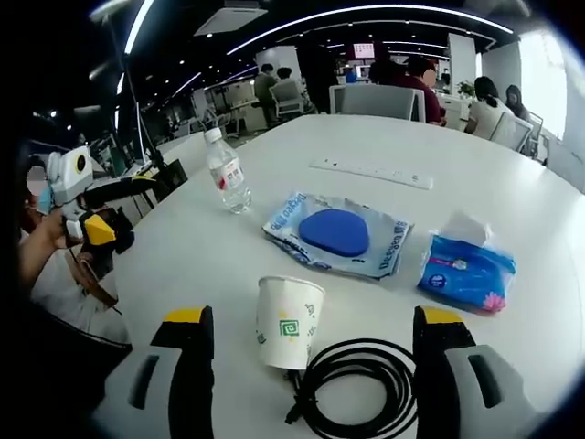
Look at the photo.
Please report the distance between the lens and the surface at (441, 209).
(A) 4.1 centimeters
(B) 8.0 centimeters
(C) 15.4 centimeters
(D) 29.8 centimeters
D
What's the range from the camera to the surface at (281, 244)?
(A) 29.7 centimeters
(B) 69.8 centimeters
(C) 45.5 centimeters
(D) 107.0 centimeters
A
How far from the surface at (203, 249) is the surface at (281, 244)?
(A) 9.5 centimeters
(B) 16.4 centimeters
B
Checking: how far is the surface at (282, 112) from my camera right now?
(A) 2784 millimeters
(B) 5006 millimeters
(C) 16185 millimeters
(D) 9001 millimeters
A
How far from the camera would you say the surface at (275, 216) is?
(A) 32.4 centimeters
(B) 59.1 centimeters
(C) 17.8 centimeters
A
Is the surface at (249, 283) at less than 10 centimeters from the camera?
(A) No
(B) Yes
A
